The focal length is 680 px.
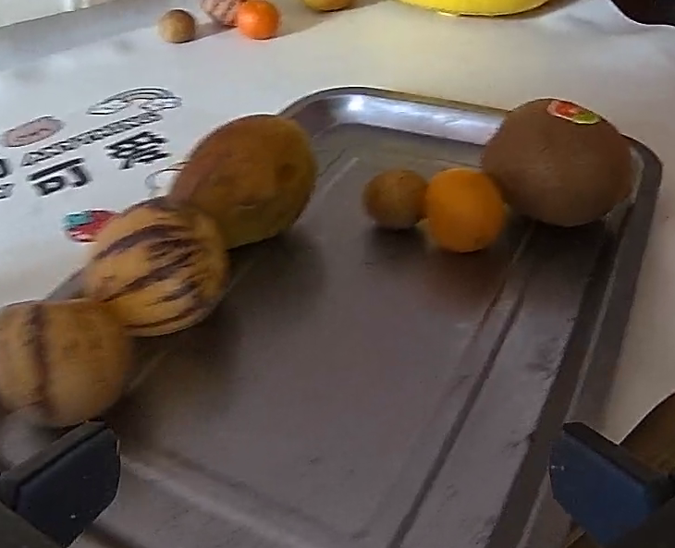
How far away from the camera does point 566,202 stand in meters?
0.27

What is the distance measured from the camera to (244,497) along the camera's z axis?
198mm

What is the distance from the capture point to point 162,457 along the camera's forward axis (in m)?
0.21

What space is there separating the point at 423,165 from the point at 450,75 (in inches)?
4.93

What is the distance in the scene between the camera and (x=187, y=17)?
0.49 m

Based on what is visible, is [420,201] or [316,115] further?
[316,115]

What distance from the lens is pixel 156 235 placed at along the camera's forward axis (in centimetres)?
22.7

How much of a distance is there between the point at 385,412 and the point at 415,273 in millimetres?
74

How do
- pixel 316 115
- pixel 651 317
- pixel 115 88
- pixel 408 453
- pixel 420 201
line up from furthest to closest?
1. pixel 115 88
2. pixel 316 115
3. pixel 420 201
4. pixel 651 317
5. pixel 408 453

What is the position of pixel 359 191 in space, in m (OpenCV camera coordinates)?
(0.010, -0.039, 0.329)

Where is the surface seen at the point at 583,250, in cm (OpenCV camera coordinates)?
(10.5, -1.0, 28.1)

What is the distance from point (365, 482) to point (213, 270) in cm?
9.1

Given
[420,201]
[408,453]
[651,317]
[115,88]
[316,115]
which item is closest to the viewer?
[408,453]

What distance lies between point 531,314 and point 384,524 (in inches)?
4.14

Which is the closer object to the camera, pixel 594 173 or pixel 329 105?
pixel 594 173

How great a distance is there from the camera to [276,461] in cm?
20.9

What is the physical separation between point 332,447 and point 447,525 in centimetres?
4.5

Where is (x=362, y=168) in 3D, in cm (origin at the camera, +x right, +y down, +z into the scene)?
(1.2, -5.3, 34.7)

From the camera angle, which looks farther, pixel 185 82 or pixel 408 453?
pixel 185 82

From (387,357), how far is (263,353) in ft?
0.15

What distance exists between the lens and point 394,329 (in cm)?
25.4

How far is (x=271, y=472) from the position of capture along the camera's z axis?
0.21 m

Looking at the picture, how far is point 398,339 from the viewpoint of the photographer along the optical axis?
25.0 cm
